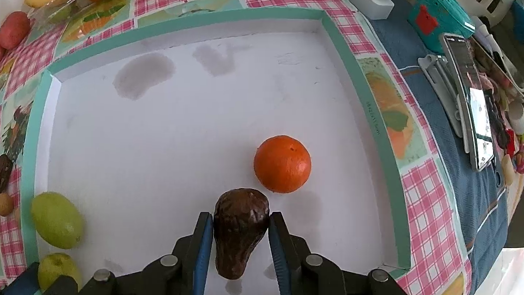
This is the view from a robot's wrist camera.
> The small orange fruit at (282, 163) won't move. To reach it, does the dark brown oblong fruit at (242, 211) go up or down in the image?
Up.
> Robot gripper fingers open to 1 centimeter: is the small orange fruit at (282, 163) too wide to fit between them? Reply YES or NO.
YES.
